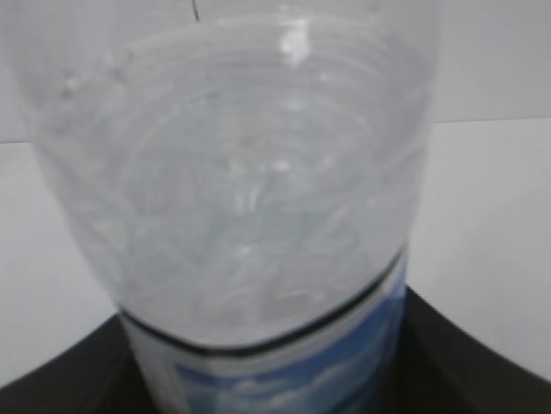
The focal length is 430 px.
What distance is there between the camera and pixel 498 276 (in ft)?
0.958

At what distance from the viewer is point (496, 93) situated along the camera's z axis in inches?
17.07

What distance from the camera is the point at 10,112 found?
0.504m

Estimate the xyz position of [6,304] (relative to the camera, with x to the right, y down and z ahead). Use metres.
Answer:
(-0.197, 0.071, 0.322)

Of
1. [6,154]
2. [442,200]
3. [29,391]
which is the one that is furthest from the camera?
[6,154]

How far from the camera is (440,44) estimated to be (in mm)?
411

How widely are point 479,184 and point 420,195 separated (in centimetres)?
5.1

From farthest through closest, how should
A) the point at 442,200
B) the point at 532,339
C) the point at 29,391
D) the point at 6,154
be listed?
the point at 6,154 > the point at 442,200 > the point at 532,339 > the point at 29,391

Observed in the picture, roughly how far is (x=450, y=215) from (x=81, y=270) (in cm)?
29.4

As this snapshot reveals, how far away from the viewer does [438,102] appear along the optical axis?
1.459 ft

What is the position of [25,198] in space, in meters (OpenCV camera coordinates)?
(-0.250, -0.009, 0.436)

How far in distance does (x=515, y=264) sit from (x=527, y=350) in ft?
0.228

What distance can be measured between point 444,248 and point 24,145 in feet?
1.619

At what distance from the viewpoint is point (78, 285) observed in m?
0.330

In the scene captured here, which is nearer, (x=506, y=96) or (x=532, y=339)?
(x=532, y=339)

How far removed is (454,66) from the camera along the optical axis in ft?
1.385

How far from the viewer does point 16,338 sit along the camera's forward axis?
296mm

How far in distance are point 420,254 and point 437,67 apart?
0.210 metres

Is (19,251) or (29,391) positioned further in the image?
(19,251)

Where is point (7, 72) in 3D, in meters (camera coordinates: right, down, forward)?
(-0.289, -0.145, 0.465)

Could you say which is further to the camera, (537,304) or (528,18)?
(528,18)

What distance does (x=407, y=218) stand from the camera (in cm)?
35.1

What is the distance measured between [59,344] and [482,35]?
0.433 metres
